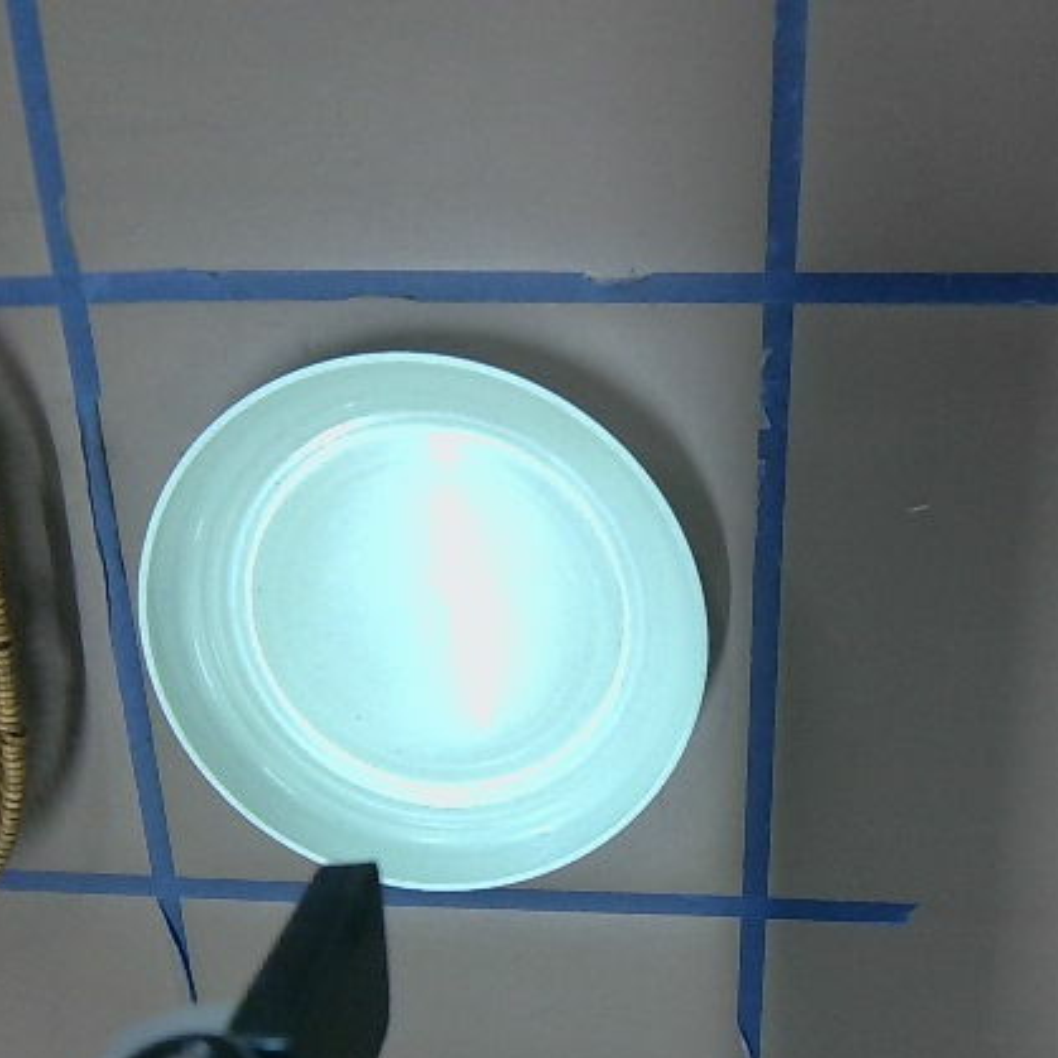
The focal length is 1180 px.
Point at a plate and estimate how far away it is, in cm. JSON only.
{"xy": [425, 645], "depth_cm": 42.5}
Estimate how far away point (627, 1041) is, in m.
0.49
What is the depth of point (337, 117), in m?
0.37
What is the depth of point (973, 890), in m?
0.45
